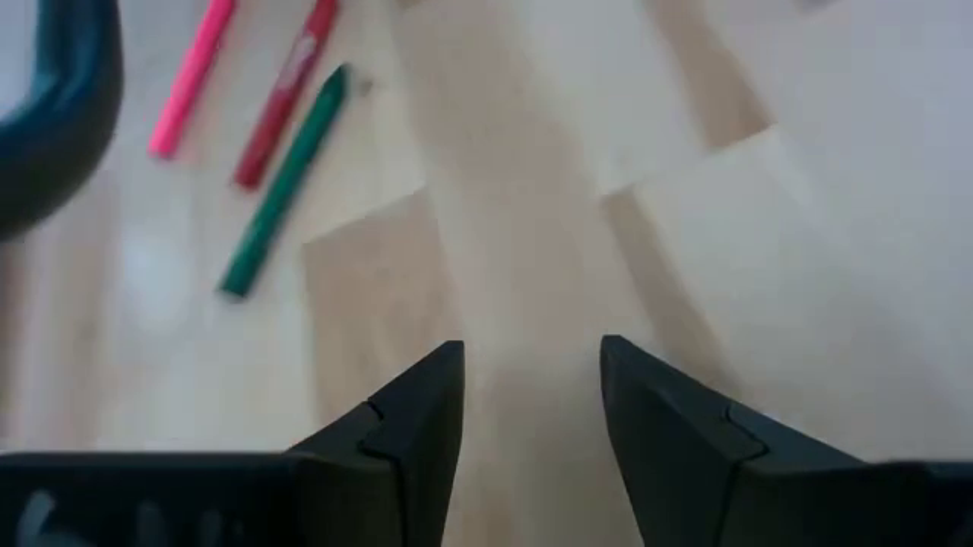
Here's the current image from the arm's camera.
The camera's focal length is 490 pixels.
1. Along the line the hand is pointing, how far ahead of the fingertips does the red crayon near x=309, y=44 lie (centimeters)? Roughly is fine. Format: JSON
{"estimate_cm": 8}
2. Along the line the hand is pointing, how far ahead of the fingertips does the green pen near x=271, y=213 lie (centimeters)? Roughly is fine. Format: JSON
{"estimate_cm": 5}
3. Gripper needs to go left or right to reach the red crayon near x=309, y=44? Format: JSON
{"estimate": "left"}
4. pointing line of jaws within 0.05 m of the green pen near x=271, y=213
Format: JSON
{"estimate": false}
